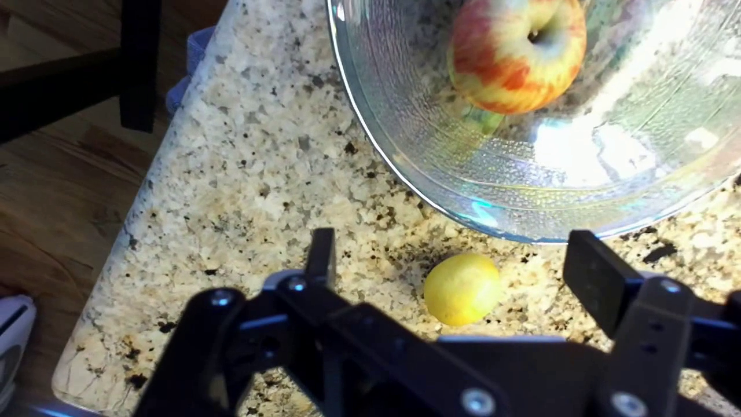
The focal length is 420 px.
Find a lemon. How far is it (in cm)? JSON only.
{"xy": [461, 289], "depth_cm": 34.9}
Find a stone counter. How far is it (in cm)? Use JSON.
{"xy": [249, 174], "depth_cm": 34.4}
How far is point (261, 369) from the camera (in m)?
0.115
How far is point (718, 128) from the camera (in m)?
0.286
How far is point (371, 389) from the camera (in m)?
0.083
